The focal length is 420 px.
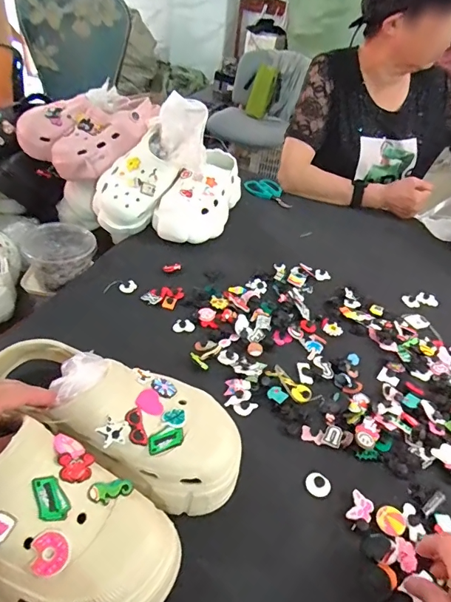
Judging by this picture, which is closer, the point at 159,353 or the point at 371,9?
the point at 159,353

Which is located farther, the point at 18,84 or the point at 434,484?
the point at 18,84

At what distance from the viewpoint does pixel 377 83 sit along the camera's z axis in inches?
37.85

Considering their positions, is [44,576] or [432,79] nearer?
[44,576]

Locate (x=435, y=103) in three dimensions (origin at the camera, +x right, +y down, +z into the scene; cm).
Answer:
(50.9, -47.9, 101.4)

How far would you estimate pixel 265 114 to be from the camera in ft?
7.722

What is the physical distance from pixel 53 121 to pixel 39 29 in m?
1.133

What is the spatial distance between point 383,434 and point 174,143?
0.592 metres

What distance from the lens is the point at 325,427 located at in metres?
0.497

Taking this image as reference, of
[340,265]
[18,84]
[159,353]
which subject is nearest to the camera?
[159,353]

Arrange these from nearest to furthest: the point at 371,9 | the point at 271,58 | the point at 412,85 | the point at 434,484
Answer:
the point at 434,484
the point at 371,9
the point at 412,85
the point at 271,58

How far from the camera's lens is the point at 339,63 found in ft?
3.131

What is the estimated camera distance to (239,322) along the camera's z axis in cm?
60.7

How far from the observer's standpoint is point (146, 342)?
0.596m

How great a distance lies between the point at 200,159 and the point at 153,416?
1.535 feet

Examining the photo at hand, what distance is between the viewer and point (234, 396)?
0.521 metres

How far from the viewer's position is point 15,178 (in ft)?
2.923

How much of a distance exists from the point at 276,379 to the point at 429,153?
82.9cm

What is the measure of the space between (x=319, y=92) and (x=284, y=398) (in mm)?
749

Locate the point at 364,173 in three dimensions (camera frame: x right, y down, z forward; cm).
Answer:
(34.3, -31.4, 103.0)

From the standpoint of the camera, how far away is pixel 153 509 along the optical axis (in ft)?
1.104

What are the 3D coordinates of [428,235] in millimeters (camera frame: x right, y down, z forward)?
(431, -139, 890)

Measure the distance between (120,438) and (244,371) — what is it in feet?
0.693
